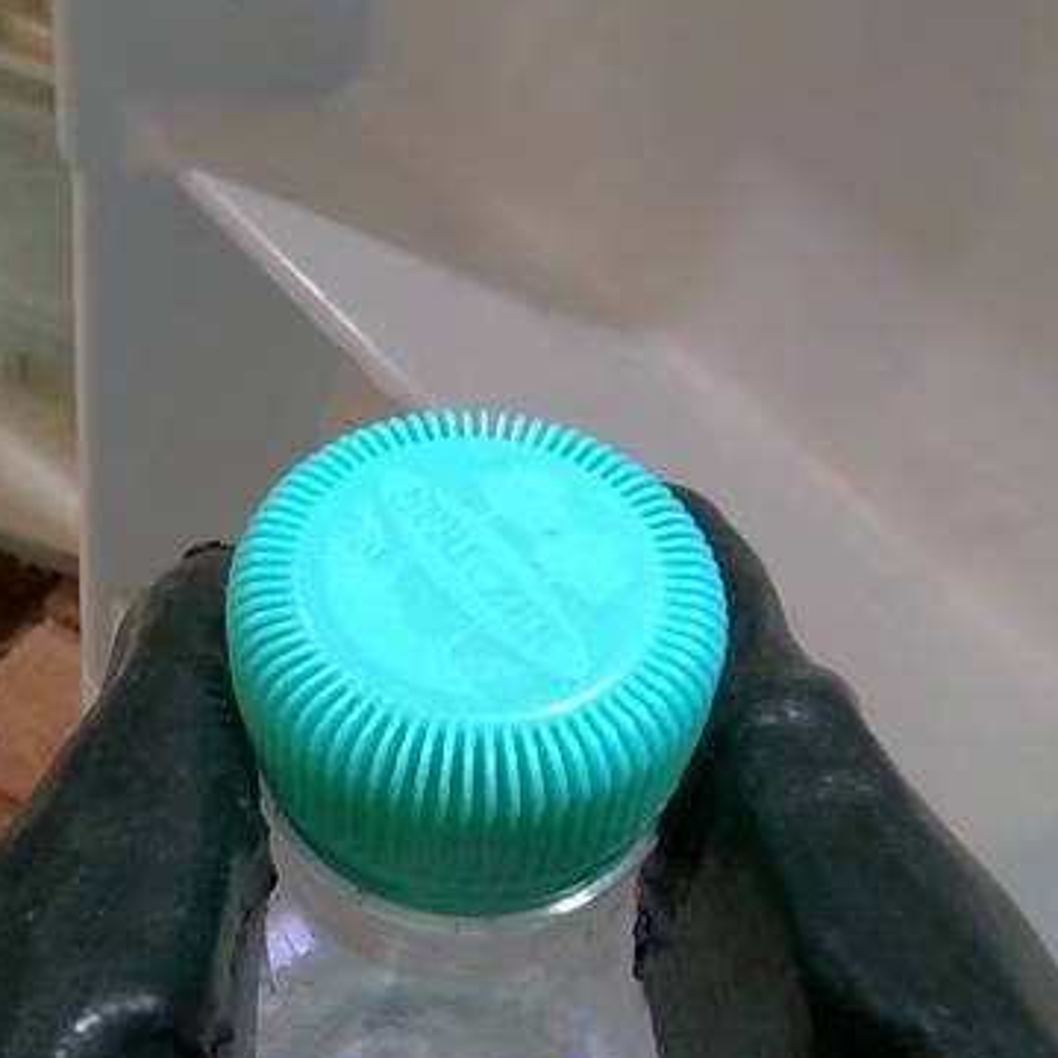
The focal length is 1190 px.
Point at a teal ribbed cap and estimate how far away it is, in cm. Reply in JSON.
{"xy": [483, 609], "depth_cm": 7.2}
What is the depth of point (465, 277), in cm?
30.3
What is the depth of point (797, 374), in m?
0.256
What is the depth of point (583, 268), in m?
0.290
